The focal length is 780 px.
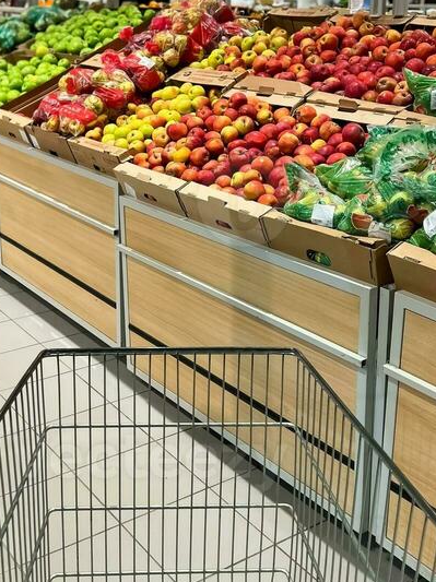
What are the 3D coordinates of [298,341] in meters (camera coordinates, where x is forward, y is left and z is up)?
(2.58, -0.26, -0.16)

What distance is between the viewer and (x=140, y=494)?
2.81 metres

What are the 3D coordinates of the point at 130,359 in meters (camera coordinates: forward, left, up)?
(3.52, 0.39, -0.30)

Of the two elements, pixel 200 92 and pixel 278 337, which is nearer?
pixel 278 337

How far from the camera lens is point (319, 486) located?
252 centimetres

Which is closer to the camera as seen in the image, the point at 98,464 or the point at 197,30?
the point at 98,464

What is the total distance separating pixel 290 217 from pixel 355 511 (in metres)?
0.93

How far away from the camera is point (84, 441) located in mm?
3116

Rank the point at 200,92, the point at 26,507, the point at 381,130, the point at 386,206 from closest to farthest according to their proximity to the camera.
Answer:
the point at 26,507 < the point at 386,206 < the point at 381,130 < the point at 200,92

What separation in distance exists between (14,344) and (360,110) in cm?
205

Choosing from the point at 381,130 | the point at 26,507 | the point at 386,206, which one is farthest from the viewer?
the point at 381,130

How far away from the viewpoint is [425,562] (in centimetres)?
234

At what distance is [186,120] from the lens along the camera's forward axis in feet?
11.3

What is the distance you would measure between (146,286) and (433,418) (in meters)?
1.45

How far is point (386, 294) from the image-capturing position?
2.25m

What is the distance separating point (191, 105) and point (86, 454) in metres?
1.68

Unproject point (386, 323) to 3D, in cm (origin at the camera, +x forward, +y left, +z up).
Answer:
(228, -48, -9)

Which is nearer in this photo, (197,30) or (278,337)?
(278,337)

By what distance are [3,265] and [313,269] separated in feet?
8.78

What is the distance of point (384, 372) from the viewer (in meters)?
2.30

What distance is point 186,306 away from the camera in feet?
10.1

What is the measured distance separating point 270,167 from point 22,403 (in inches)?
58.9

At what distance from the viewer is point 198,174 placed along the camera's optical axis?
301 cm
